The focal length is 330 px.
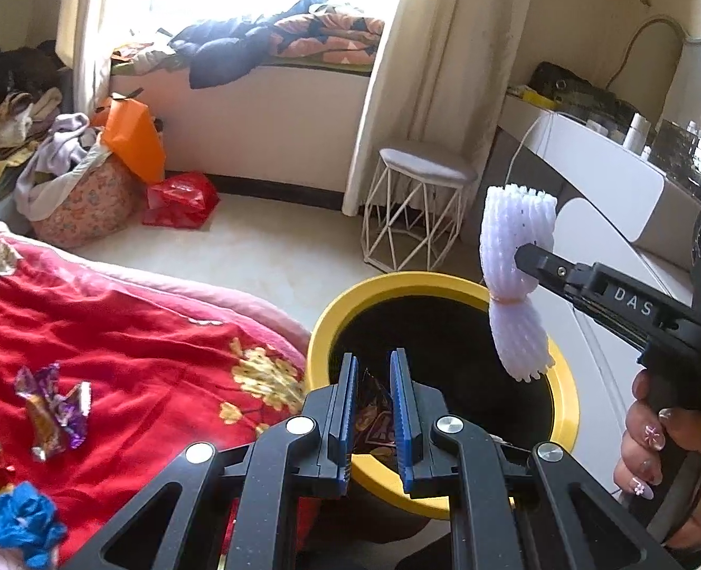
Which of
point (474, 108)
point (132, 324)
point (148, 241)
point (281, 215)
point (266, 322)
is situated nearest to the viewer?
point (132, 324)

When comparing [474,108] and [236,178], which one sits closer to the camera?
[474,108]

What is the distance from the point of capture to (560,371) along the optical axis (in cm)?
28.5

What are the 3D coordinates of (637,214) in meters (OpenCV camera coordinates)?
(0.492, -0.125, 0.386)

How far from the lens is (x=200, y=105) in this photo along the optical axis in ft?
3.997

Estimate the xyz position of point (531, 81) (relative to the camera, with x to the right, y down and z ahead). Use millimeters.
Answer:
(721, -834, 975)

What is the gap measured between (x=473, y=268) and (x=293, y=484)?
138.7 centimetres

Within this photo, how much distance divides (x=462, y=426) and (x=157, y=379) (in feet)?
0.838

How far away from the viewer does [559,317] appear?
0.599 m

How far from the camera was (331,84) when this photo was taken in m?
1.147

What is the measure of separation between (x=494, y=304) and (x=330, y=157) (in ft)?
4.266

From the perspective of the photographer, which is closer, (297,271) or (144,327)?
(144,327)

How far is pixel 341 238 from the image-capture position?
4.476 ft

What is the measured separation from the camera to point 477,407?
38.9 cm

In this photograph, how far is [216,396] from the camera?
23.9 centimetres

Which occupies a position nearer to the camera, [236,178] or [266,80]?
[266,80]

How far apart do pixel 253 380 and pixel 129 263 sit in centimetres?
111.2

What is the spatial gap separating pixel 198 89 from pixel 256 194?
1.993 feet

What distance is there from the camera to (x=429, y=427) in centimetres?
7.9

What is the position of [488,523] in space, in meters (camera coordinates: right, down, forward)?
(0.024, 0.044, 0.044)

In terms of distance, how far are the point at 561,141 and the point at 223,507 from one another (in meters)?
0.919

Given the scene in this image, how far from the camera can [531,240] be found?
0.612ft

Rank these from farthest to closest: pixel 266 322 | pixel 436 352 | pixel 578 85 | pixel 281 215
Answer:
pixel 281 215 → pixel 578 85 → pixel 436 352 → pixel 266 322
